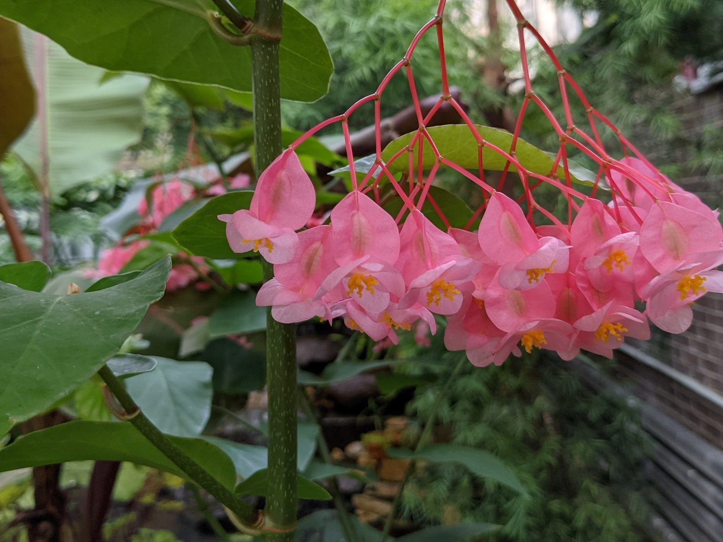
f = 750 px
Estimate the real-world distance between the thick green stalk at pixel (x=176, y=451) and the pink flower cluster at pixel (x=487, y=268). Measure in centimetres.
Approximately 14.1 cm.

